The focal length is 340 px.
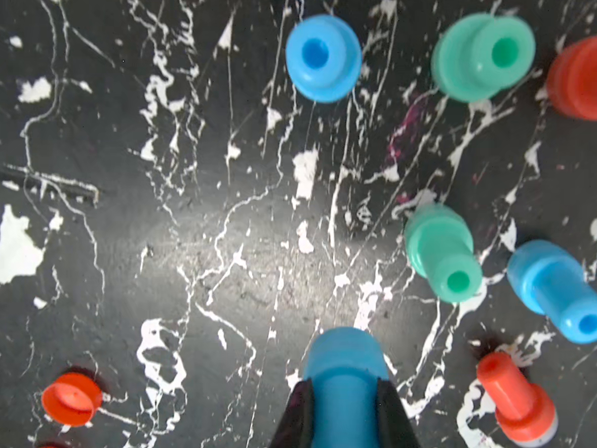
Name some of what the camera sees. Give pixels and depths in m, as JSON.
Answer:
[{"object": "blue stamp", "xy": [345, 351], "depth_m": 0.096}]

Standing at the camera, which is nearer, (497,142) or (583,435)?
(497,142)

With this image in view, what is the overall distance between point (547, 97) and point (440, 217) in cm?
6.1

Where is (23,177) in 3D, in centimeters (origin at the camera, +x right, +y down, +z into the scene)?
(-11.8, -2.0, 16.8)

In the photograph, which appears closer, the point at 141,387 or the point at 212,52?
the point at 212,52

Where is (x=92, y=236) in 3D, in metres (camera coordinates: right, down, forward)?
(-0.092, 0.005, 0.173)

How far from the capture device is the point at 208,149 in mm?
149

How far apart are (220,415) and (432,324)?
12.5 cm

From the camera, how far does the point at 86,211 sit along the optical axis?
16.9 cm

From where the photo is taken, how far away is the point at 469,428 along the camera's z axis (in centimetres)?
17.7

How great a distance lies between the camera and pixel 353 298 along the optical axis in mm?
162

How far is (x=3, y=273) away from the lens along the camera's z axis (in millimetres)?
188

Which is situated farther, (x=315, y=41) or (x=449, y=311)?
(x=449, y=311)

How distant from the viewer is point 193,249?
0.547 feet

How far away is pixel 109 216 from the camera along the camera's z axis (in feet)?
0.55

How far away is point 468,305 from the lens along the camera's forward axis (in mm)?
153

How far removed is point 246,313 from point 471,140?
127 mm

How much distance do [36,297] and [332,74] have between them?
0.595 feet
